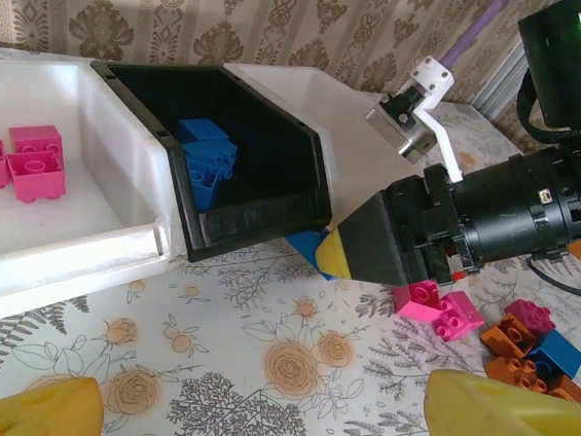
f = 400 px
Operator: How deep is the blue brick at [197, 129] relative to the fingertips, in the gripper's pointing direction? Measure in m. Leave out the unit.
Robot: 0.304
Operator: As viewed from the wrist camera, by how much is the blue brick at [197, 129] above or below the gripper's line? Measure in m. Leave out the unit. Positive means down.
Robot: -0.010
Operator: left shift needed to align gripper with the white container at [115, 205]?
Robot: yes
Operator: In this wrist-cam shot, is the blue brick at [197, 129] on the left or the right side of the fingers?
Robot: left
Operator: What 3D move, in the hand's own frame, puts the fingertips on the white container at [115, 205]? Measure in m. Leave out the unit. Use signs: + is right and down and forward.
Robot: (-0.105, 0.028, 0.207)
